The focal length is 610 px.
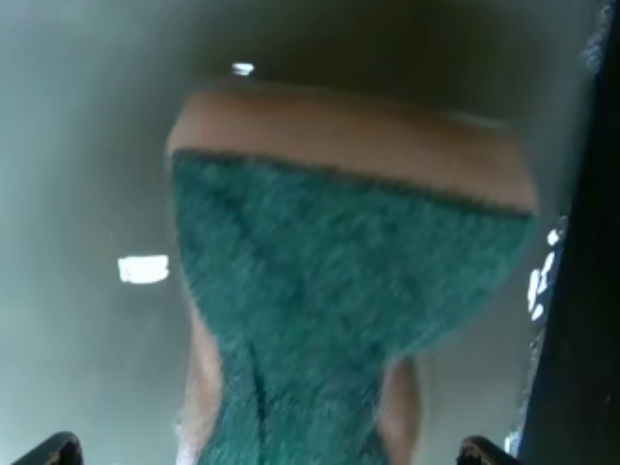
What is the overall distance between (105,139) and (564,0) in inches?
3.10

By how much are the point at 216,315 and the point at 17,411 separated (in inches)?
3.46

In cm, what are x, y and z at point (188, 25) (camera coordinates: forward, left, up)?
(9.8, 2.0, 3.3)

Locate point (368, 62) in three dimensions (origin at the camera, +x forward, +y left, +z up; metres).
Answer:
(0.100, -0.009, 0.028)

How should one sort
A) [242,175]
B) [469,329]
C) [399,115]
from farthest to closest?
[469,329], [399,115], [242,175]

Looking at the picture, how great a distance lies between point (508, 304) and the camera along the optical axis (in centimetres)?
12.5

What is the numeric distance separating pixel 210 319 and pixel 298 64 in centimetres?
4.4

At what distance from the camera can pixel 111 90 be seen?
4.10 inches

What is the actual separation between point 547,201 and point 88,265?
9.0cm

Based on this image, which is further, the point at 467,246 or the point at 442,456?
the point at 442,456

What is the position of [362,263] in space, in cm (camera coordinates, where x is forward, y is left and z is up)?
(8.7, -0.7, -0.4)

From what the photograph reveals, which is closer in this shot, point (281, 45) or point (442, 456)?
point (281, 45)

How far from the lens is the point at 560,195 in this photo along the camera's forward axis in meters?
0.11

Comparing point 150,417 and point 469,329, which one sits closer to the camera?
point 469,329

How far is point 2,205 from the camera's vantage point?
0.383ft

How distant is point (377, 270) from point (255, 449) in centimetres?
4.4

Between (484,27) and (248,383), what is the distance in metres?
0.07

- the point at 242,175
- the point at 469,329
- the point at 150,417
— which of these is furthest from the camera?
the point at 150,417

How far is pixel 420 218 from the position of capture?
83 millimetres

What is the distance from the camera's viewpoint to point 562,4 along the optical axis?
0.312 ft

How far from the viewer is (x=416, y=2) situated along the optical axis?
0.10 metres

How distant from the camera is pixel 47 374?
0.14 m

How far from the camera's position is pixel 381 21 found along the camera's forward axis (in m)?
0.10
